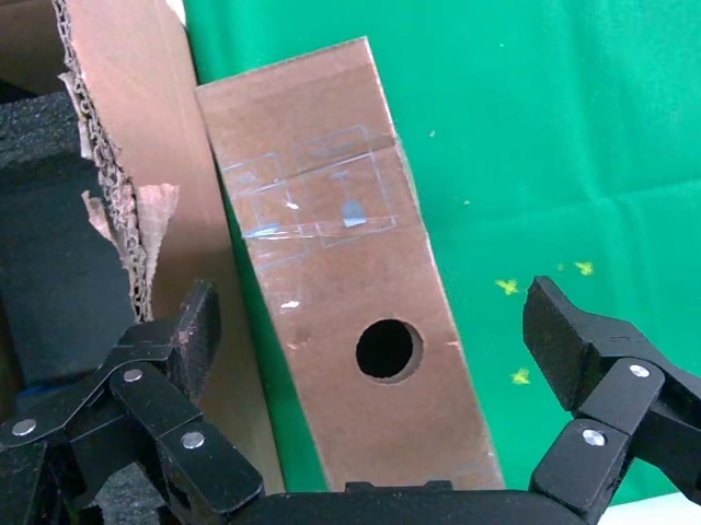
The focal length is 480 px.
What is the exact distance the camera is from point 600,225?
38.3 centimetres

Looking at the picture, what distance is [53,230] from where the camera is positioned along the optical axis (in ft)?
1.32

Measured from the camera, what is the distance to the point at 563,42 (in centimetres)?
36.1

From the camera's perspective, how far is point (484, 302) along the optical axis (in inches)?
15.28

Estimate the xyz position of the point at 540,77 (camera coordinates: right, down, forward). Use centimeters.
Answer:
(14.4, -14.1, 36.4)

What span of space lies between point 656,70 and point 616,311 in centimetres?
19.0

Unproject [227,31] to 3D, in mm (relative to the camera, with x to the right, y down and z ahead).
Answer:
(-89, -168, 343)

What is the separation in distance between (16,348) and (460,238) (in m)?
0.40

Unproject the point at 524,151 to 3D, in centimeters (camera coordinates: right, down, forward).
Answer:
(13.4, -8.6, 37.1)

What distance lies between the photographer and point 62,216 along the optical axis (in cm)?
40.2

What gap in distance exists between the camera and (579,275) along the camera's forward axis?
15.31 inches

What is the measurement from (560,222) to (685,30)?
170 millimetres

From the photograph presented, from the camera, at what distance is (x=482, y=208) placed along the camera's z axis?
14.80 inches

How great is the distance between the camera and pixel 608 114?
1.217ft

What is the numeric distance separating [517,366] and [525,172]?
0.525ft

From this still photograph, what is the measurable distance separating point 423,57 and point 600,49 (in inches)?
5.34

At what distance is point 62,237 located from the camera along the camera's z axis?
15.93 inches

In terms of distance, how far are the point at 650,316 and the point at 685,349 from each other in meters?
0.04
